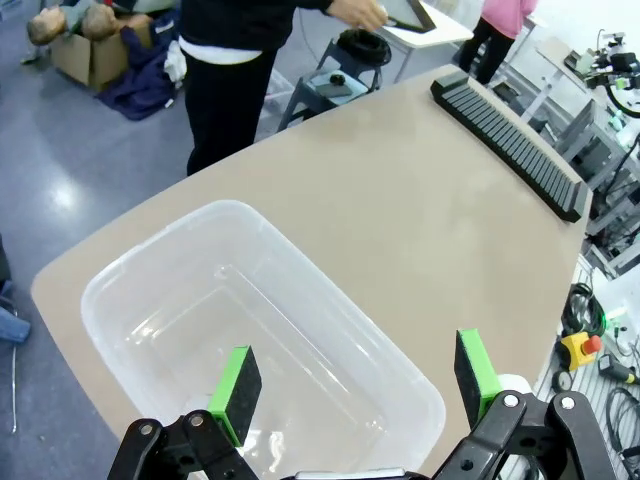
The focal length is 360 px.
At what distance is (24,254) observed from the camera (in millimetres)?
1197

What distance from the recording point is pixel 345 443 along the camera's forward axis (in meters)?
0.371

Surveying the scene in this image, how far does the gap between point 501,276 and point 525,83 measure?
4.071m

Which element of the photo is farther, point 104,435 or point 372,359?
point 104,435

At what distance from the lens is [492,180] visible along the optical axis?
713 mm

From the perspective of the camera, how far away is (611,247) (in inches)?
88.42

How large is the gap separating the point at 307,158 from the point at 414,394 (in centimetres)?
40.4

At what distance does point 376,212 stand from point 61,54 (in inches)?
86.62

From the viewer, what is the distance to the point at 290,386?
391 mm

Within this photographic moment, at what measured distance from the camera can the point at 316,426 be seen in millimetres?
373

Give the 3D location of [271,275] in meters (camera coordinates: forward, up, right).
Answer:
(0.416, -0.035, -0.057)

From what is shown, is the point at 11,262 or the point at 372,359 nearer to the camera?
the point at 372,359

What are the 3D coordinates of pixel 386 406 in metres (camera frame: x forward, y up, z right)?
(0.400, -0.193, 0.079)

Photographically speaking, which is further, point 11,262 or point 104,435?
point 11,262

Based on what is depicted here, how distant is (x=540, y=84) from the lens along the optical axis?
3.389 metres

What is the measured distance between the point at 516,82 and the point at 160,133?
3.763m

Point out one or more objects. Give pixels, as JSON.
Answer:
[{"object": "clear translucent plastic tub", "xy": [251, 339]}]

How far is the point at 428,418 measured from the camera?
1.052ft
